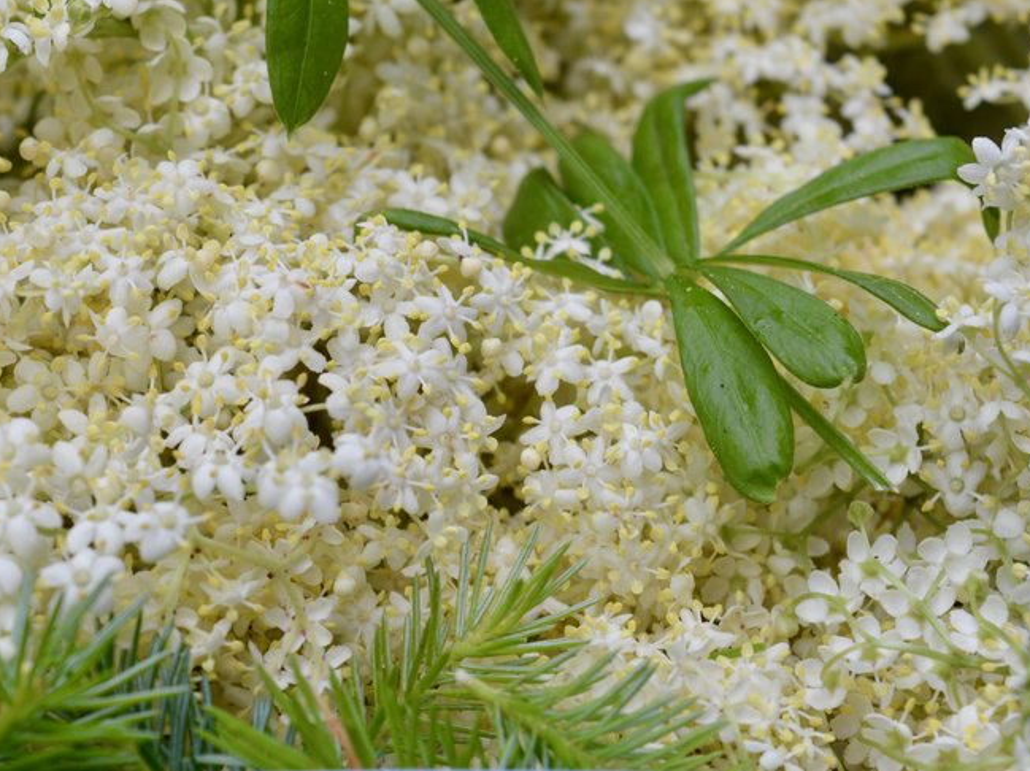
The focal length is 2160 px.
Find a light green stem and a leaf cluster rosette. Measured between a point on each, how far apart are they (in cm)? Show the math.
Light green stem: at (503, 86), depth ~ 18.4 cm
Leaf cluster rosette: at (740, 297), depth ~ 17.6 cm
Difference in the image plane ~ 2.6 cm
Depth difference = 18.4 - 17.6 = 0.8 cm
Total distance = sqrt(difference in the image plane**2 + depth difference**2) = sqrt(2.6**2 + 0.8**2) = 2.7 cm
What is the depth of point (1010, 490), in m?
0.174
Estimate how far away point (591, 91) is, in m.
0.222
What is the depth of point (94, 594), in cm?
15.2
